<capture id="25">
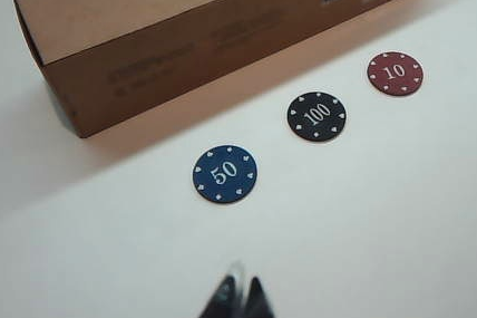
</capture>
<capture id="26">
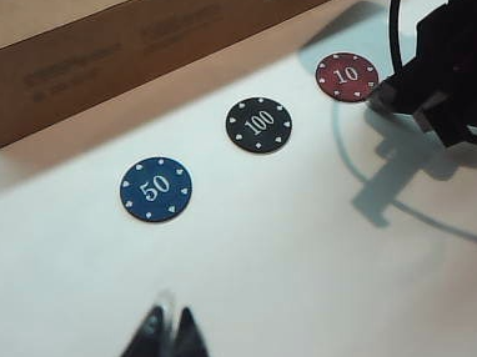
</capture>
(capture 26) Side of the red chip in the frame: right.
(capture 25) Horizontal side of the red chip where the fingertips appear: left
